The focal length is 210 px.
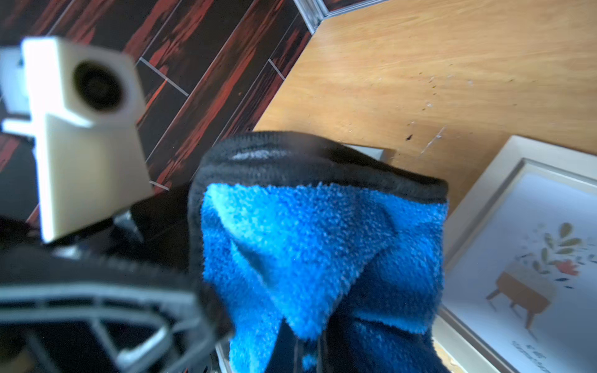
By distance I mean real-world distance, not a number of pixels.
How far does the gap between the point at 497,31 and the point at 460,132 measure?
15.0 cm

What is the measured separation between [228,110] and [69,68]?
0.532m

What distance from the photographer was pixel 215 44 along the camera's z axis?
0.515 meters

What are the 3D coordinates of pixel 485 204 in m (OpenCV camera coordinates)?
(0.187, 0.017, 0.208)

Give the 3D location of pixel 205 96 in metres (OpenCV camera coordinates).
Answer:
(-0.238, -0.215, 0.538)

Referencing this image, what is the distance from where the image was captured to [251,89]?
59.8 cm

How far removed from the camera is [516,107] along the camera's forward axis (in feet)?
0.747

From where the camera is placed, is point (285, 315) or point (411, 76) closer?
point (285, 315)

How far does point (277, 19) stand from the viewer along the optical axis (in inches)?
22.68

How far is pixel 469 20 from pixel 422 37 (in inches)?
2.43

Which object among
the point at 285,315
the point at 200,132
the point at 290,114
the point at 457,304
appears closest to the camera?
the point at 285,315

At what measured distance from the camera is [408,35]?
0.369m

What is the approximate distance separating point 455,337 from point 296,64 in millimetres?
603

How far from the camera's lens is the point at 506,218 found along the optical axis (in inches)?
7.65

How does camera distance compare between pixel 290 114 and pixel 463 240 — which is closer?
pixel 463 240

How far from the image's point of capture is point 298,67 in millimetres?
563

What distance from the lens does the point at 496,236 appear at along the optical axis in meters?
0.193

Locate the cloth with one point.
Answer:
(322,246)
